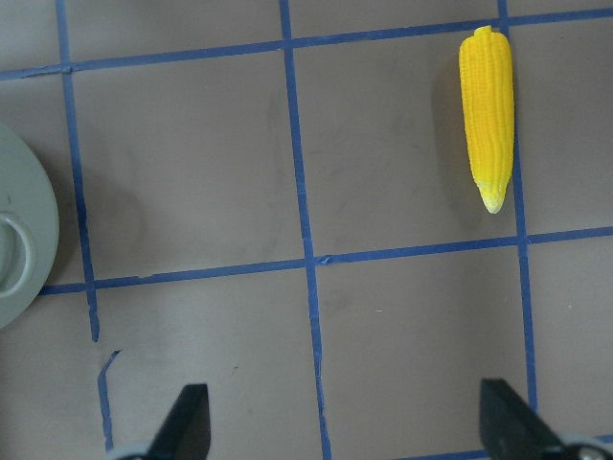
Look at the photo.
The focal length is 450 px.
**I want to know how far the spot at pixel (176, 196) is from the camera. Measure in millimeters.**
approximately 489 mm

**Tell me how far into the scene the spot at pixel (464, 131) sits, measured from the camera. Measure in millimeters.**
approximately 487 mm

**What is the depth value of the spot at pixel (260, 289) (millimeters)?**
approximately 496 mm

**What's the depth to the spot at pixel (73, 266) (millimeters)?**
approximately 492 mm

**Camera distance of the spot at pixel (378, 111) (millimeters)?**
approximately 485 mm

